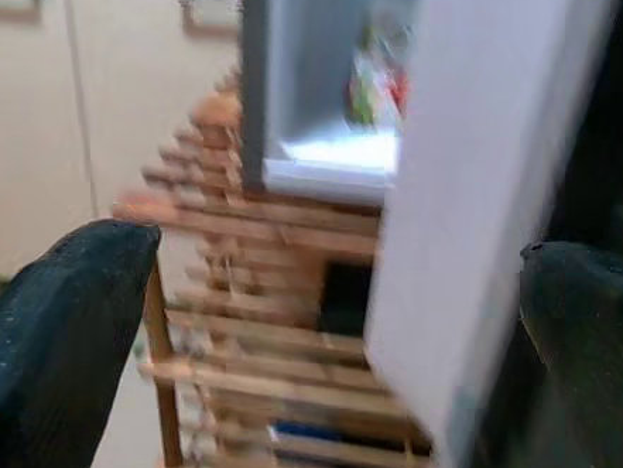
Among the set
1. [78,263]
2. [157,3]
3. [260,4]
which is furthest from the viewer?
[157,3]

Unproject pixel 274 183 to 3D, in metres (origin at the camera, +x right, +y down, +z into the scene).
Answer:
(-0.031, -0.043, 0.475)

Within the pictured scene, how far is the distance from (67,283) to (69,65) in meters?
0.957

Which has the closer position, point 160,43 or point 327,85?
point 327,85

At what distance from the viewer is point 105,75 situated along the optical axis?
2.997 feet

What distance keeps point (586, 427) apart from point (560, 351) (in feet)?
0.038

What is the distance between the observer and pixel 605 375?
0.261 ft

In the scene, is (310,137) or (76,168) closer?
(310,137)

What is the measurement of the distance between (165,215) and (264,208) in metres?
0.086

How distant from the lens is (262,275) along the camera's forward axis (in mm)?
711

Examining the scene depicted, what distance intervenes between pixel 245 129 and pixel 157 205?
0.325 feet

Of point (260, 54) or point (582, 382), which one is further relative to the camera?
point (260, 54)

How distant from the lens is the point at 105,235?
0.282 ft

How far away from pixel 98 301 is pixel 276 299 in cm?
64.4

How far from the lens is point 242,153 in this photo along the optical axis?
477mm

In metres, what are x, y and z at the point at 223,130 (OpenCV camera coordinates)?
(-0.094, -0.111, 0.608)

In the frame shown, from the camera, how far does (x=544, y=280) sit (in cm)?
9.6

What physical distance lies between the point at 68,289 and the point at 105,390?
0.066 ft

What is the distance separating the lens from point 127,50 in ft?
2.913

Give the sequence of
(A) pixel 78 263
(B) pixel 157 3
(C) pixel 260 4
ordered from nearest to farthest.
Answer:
(A) pixel 78 263
(C) pixel 260 4
(B) pixel 157 3

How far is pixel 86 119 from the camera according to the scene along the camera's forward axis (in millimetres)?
959

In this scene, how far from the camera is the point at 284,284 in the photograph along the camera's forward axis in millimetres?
702

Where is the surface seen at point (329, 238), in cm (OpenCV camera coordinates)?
(1.5, 0.3, 47.1)
